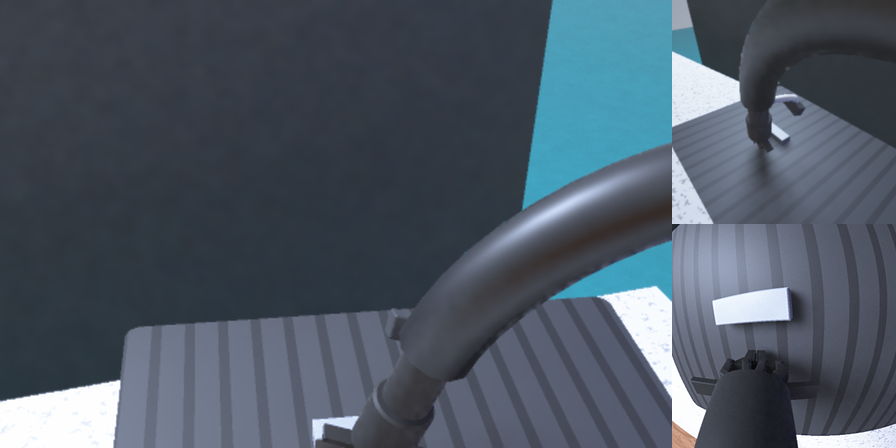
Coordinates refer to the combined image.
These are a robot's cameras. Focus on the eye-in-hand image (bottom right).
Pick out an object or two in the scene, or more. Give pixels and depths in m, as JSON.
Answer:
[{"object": "block", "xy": [754, 307], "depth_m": 0.098}]

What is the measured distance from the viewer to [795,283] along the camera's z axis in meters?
0.105

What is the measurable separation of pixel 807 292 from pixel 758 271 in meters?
0.053

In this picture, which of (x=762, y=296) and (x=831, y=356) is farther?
(x=831, y=356)

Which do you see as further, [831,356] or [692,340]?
[692,340]

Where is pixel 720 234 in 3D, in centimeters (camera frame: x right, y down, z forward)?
(-7.3, -13.1, 9.6)

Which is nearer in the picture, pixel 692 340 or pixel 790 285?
pixel 790 285

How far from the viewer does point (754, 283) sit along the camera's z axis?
0.111m

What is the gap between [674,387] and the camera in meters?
0.234

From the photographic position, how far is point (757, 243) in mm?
97

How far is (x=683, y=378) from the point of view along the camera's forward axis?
0.195m

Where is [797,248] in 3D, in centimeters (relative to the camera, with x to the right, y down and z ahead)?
(1.5, -8.5, 9.4)

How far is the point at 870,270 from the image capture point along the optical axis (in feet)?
0.282

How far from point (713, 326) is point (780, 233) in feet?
0.448

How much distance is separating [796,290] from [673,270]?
214 millimetres

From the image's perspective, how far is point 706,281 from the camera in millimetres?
118

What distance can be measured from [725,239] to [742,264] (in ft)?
0.162

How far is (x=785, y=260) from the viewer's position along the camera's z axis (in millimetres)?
100
